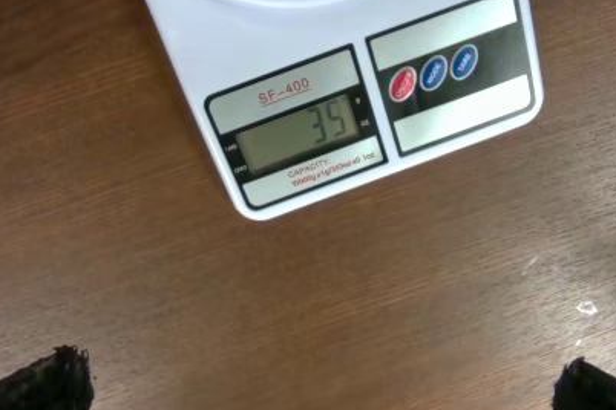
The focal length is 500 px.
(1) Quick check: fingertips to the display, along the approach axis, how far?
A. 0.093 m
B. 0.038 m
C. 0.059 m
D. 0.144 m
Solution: D
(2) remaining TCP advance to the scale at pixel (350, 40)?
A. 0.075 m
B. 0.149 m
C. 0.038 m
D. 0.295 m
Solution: B
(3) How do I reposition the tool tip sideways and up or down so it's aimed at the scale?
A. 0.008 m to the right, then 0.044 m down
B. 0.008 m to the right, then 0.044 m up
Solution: B
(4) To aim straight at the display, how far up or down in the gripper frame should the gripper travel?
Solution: 0.008 m up.
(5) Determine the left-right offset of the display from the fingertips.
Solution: 0.005 m to the left.
